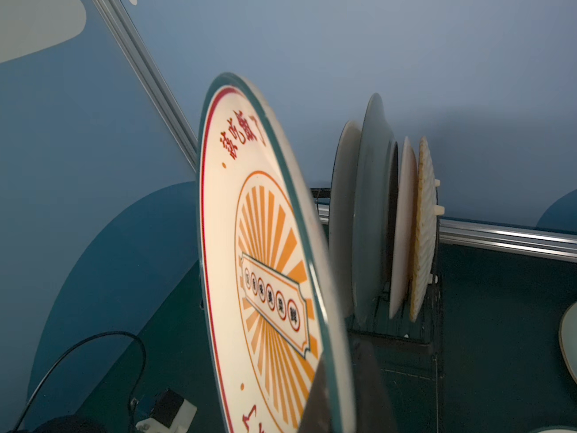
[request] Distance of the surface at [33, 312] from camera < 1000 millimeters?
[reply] yes
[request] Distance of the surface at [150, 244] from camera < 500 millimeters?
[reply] no
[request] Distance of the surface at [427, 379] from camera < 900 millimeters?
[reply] yes
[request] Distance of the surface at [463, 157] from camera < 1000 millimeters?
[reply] yes
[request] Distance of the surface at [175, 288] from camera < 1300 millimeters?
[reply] yes
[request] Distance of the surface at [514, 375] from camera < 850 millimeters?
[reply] yes
